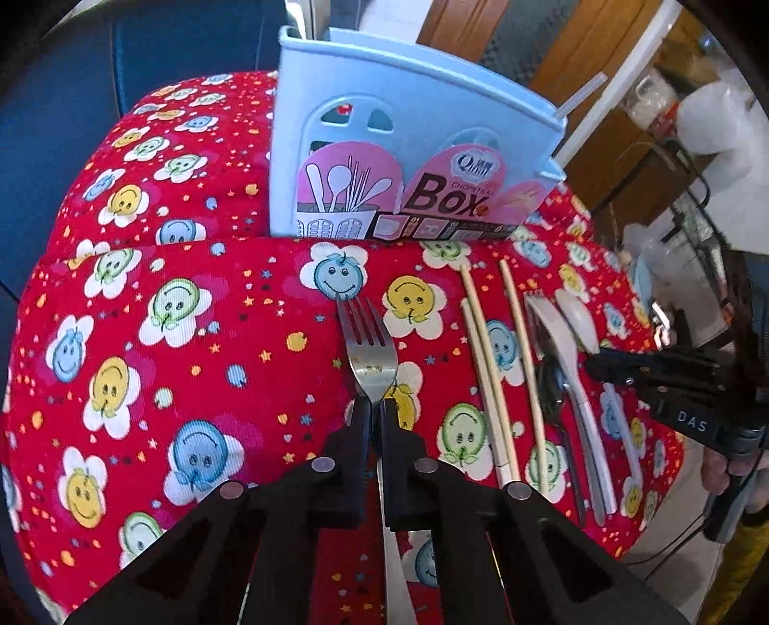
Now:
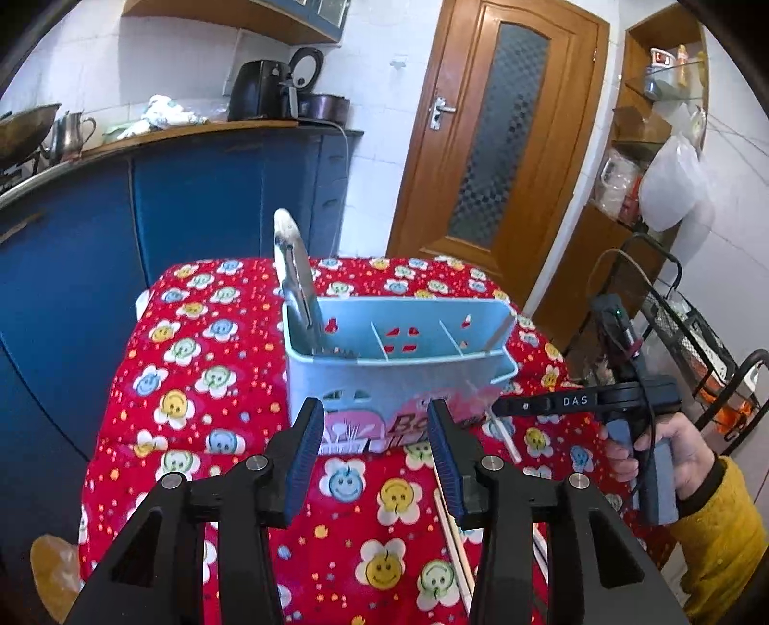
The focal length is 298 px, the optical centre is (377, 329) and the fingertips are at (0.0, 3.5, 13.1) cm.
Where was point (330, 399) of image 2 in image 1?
[333, 123]
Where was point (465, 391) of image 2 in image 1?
[511, 168]
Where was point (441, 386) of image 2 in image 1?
[488, 142]
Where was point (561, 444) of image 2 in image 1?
[595, 296]
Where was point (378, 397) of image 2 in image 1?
[402, 132]
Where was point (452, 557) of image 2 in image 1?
[486, 397]
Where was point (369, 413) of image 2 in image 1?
[387, 156]
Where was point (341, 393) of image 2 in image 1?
[351, 111]
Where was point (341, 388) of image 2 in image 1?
[353, 100]
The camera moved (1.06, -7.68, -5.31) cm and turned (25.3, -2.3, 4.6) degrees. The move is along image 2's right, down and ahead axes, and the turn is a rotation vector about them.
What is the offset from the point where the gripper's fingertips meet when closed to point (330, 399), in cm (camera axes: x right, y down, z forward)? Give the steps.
Same point in image 1: (333, 123)
Lens distortion: too large to triangulate
Depth ≈ 18.0 cm
Right of the camera ≈ -2.9 cm
Down from the camera ≈ 4.4 cm
From the fingertips = (right, down, depth) − fingertips = (-2.9, 4.4, 18.0) − (0.0, 3.5, 13.1) = (-2.9, 0.9, 4.9) cm
Would closing now pinch that exact spot? no
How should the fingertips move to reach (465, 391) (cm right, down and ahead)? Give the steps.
Same point in image 1: (511, 168)
Lens distortion: too large to triangulate
Depth ≈ 21.4 cm
Right of the camera ≈ 6.6 cm
Down from the camera ≈ 4.7 cm
From the fingertips = (right, down, depth) − fingertips = (6.6, 4.7, 21.4) − (0.0, 3.5, 13.1) = (6.6, 1.2, 8.3) cm
Would closing now pinch that exact spot? no
